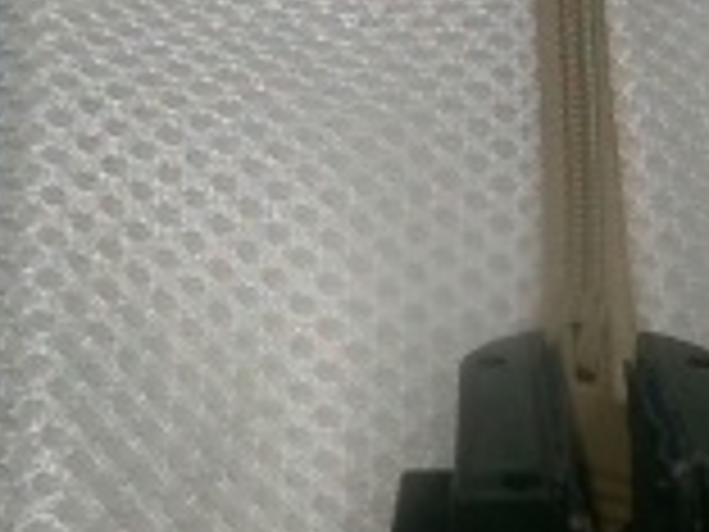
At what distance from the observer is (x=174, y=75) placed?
0.136 metres

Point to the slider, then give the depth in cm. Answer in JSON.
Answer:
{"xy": [602, 447], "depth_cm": 9.2}

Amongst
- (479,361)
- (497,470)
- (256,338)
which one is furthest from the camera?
(256,338)

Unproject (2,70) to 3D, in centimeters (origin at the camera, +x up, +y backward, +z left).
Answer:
(2.5, -13.8, 4.4)

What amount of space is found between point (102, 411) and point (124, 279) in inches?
0.65

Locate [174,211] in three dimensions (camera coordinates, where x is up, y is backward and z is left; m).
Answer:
(0.006, -0.128, 0.022)

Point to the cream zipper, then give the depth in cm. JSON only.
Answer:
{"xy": [584, 175], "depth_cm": 12.1}

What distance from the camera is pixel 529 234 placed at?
111mm

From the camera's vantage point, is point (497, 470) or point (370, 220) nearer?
point (497, 470)

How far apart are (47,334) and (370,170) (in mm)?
44

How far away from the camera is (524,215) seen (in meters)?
0.114

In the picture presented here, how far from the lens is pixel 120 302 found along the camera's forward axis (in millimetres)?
124

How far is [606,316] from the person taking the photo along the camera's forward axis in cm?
10.4

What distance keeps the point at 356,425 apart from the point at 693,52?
7.0 cm

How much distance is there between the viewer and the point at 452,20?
0.137 meters

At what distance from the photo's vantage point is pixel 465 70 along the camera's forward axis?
13.3 centimetres

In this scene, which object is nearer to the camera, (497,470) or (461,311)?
(497,470)

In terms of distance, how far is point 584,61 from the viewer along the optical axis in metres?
0.132

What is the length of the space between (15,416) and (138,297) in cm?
2.0
